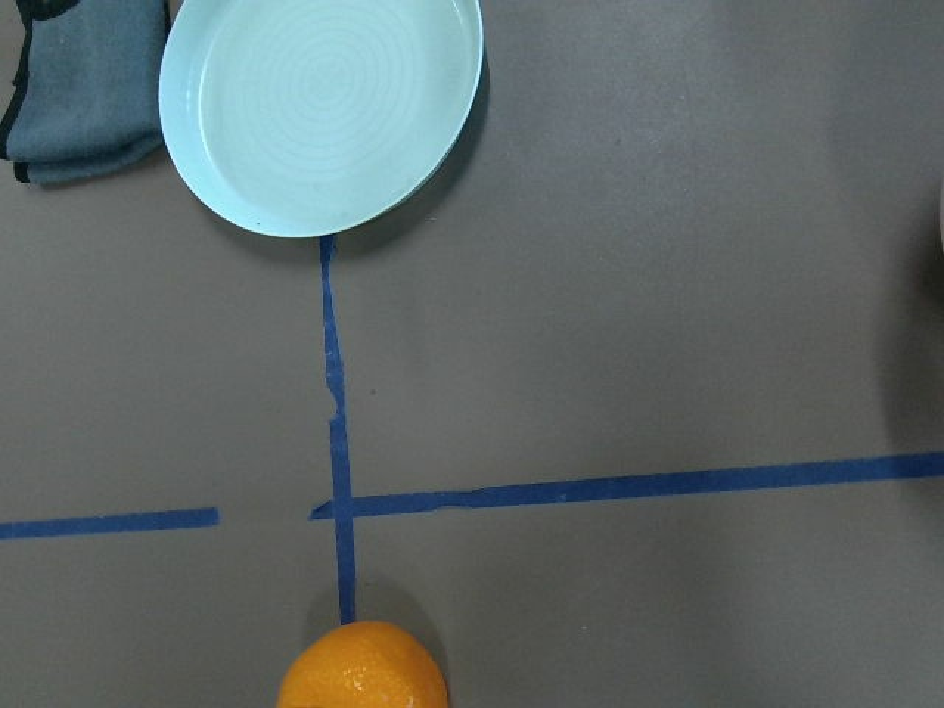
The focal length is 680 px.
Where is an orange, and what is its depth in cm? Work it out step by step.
Location: (365, 664)
Edge pixels: (292, 664), (435, 664)
Apparent size = 435 - 292 = 143 px
Actual size ~ 6.4 cm
Distance from the camera = focal length * actual size / apparent size = 680 * 6.4 / 143 = 30.4 cm
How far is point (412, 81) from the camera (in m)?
0.361
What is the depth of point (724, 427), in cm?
30.8
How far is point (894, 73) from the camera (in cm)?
30.6
